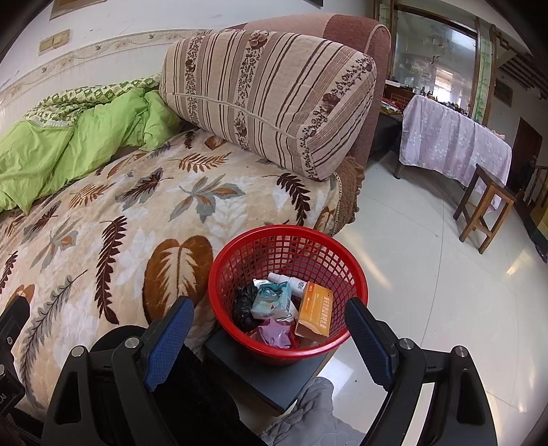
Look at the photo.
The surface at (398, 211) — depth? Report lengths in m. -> About 1.198 meters.
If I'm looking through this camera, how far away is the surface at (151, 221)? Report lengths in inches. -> Somewhere near 13.5 inches.
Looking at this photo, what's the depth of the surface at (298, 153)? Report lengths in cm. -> Estimated at 43.3 centimeters.
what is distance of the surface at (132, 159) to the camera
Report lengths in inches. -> That's 23.6 inches.
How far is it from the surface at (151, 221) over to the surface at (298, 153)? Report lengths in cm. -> Best guess: 31.9 centimeters.
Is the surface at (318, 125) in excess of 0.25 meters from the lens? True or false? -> true
